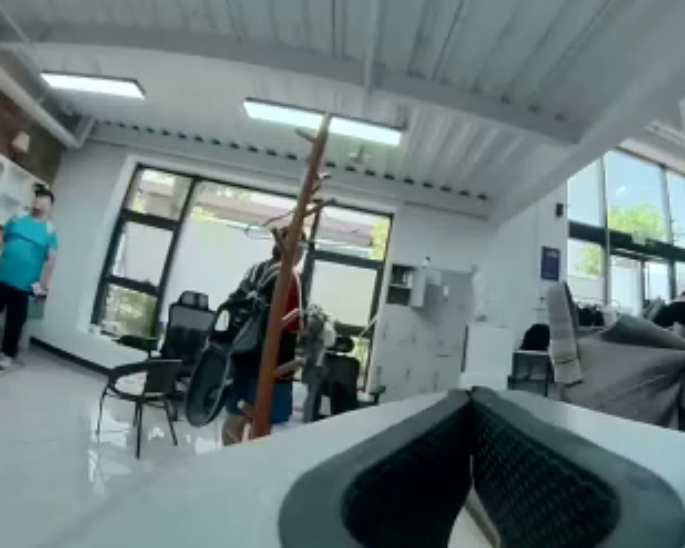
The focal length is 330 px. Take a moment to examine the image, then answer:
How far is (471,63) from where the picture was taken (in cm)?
195.6

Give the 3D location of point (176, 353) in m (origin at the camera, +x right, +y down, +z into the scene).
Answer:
(-1.883, 0.903, 3.866)

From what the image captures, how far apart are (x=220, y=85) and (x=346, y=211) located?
2.253 metres

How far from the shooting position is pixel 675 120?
3472 millimetres

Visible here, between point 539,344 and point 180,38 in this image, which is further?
point 539,344

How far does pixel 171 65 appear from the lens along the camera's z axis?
9.427 feet

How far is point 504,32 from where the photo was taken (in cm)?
159.9

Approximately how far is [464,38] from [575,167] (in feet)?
5.341

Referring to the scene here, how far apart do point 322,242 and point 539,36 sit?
3528mm

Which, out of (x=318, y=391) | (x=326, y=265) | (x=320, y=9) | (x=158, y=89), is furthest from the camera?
(x=326, y=265)

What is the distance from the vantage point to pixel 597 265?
4236mm

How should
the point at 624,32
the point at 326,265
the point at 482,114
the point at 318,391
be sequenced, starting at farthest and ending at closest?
the point at 326,265 → the point at 318,391 → the point at 482,114 → the point at 624,32

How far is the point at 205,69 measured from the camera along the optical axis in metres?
2.847

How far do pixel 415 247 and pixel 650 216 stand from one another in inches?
181.95

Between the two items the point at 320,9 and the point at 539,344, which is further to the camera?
the point at 539,344

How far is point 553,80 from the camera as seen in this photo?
183.8 centimetres

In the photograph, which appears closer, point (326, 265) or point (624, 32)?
point (624, 32)

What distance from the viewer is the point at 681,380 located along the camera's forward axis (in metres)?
0.151

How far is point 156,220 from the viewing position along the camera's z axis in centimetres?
473.5

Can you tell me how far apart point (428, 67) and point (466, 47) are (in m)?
0.360

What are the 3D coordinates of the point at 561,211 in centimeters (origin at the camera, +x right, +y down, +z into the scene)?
(321.7, -88.1, 417.7)

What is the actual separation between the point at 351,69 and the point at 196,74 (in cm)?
167.1

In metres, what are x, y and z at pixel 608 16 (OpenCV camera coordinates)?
(1.442, -1.506, 1.166)
